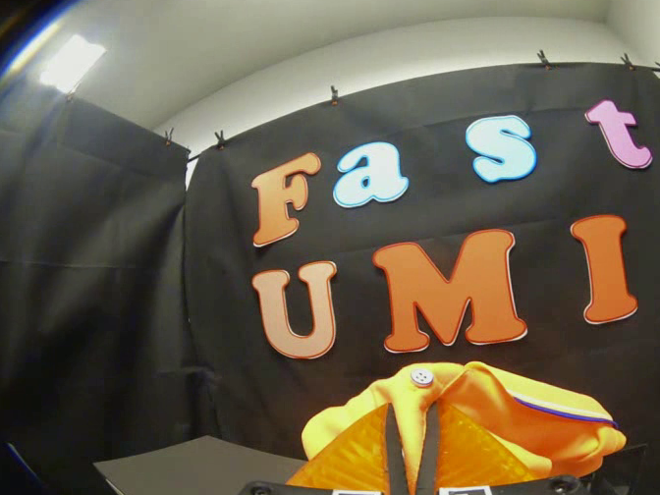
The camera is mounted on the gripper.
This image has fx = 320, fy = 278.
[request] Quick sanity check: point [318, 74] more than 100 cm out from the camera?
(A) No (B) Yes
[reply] B
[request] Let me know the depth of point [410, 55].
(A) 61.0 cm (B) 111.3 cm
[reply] B
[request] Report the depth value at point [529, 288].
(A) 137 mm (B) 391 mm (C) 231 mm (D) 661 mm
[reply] D
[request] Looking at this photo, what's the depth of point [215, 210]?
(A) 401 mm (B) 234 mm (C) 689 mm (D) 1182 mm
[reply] D
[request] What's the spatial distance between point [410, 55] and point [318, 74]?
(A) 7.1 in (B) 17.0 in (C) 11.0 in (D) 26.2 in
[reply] B
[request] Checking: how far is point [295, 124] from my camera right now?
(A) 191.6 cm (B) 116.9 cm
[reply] B
